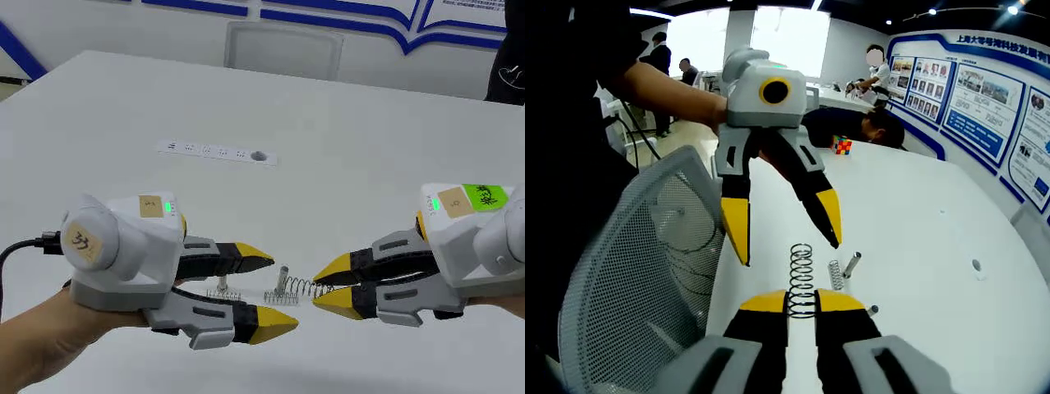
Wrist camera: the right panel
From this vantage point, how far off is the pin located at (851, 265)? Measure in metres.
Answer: 0.280 metres.
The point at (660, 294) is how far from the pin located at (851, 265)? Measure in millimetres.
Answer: 291 millimetres.
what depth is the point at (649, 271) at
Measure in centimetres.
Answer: 21.3 centimetres.
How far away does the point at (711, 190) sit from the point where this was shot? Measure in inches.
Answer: 14.4 inches.
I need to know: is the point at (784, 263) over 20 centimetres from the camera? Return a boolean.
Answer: True
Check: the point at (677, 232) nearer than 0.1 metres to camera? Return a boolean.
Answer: False
